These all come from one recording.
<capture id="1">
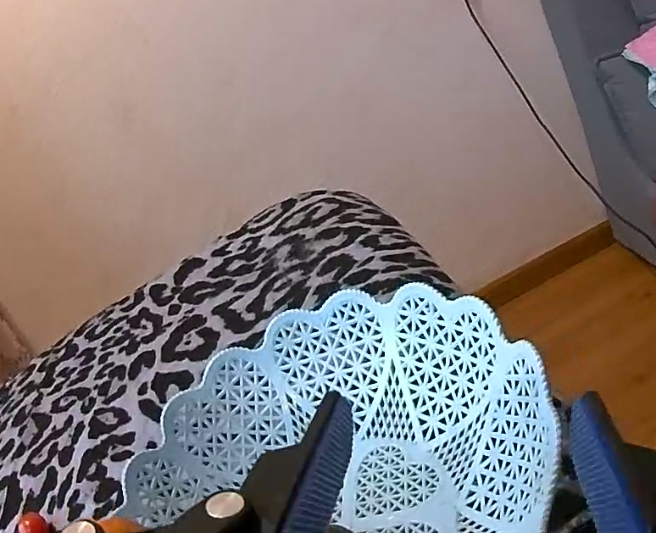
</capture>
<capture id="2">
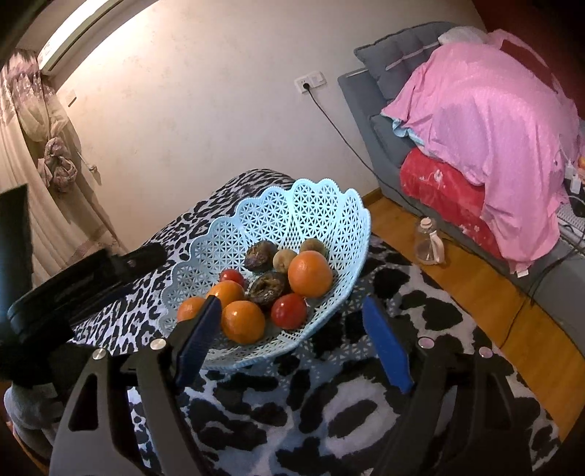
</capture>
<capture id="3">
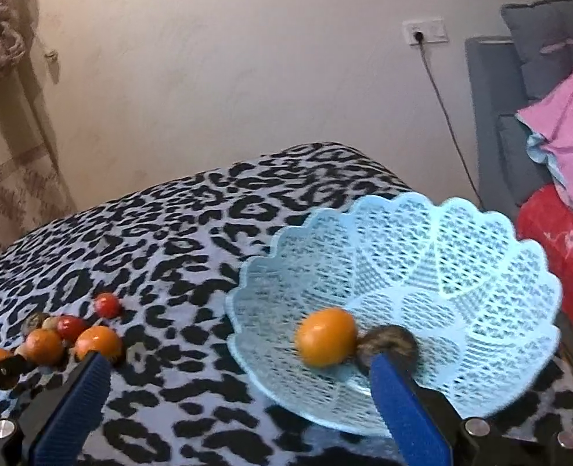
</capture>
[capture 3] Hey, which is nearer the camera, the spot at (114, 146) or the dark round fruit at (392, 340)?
The nearer one is the dark round fruit at (392, 340).
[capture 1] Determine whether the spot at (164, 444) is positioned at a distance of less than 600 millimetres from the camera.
Yes.
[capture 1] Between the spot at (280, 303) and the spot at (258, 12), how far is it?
About 952 millimetres, straight-line.
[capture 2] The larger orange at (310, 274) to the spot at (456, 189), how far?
Just about 923 millimetres.
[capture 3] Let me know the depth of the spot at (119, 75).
It's roughly 1128 millimetres from the lens.
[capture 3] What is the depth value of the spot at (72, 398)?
Estimated at 76 millimetres.
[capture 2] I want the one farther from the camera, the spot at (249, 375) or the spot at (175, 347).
That's the spot at (249, 375).
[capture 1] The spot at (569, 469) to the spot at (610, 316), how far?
Roughly 1166 millimetres in a straight line.
